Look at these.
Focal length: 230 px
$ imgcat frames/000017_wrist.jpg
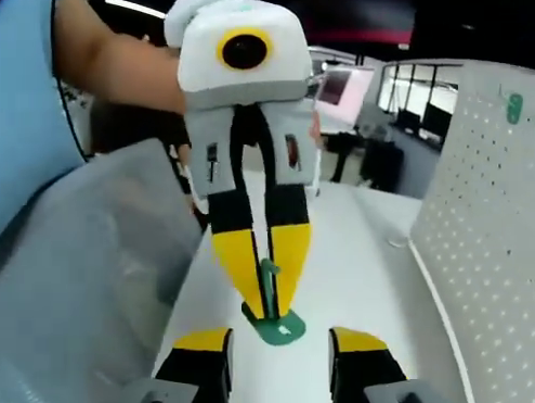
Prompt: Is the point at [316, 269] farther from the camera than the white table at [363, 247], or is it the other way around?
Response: the white table at [363, 247]

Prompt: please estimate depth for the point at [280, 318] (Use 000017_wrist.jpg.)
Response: about 4.1 inches

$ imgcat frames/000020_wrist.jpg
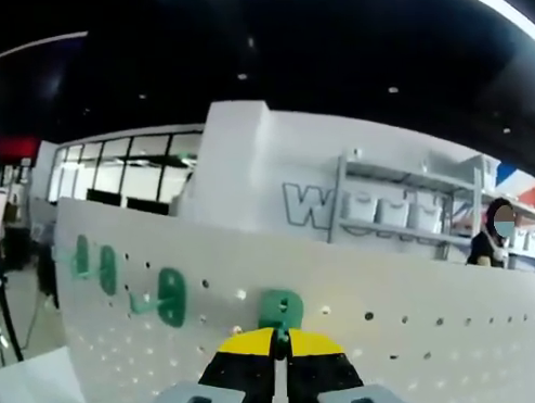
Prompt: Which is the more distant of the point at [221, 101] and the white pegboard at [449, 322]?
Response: the point at [221, 101]

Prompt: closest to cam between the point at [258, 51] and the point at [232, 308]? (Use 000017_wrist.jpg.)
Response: the point at [258, 51]

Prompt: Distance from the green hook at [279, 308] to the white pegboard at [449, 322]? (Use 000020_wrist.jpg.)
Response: about 4.4 inches

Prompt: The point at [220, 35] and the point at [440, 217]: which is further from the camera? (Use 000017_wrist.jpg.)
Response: the point at [440, 217]

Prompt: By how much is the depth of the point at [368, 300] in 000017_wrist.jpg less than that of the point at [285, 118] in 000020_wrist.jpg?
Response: 99.4 inches

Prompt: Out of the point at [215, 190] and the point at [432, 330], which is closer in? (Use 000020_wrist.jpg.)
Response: the point at [432, 330]

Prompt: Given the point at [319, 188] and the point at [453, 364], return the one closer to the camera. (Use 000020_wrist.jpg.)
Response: the point at [453, 364]

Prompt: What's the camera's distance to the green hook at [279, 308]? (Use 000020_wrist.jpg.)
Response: about 4.8 inches

